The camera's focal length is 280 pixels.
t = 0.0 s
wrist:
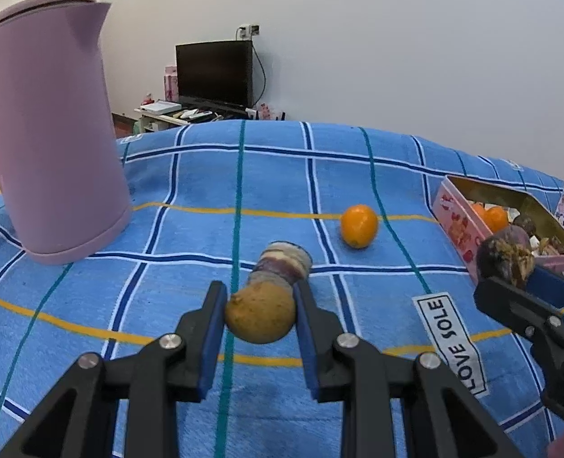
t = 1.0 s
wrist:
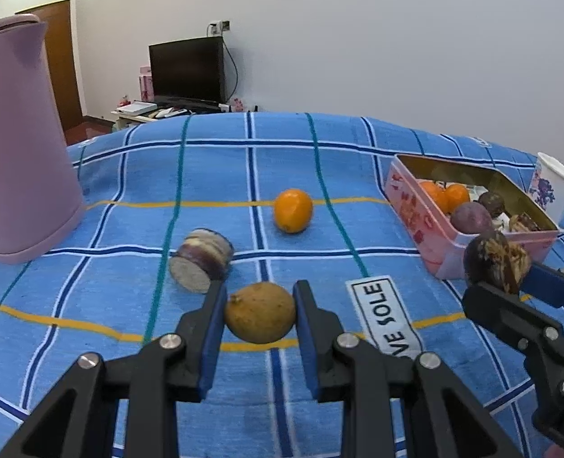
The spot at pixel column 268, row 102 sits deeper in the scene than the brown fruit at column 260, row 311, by 56.7 in.
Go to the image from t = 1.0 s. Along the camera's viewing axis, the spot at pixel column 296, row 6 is 44.1 in out.
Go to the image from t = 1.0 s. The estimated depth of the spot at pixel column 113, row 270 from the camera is 7.5 in.
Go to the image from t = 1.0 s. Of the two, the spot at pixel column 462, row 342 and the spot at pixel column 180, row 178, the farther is the spot at pixel column 180, row 178.
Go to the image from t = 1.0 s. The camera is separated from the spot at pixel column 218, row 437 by 4.2 in.
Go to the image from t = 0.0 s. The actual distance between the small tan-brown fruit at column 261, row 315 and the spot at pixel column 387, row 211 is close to 9.4 in.
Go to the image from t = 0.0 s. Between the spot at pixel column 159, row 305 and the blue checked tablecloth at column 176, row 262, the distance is 1.8 in.
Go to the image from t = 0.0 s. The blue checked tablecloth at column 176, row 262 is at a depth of 8.2 in.
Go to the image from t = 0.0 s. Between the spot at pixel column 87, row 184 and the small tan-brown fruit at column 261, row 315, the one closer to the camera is the small tan-brown fruit at column 261, row 315.
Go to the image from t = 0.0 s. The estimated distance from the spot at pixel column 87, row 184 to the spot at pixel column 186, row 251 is 4.2 in.
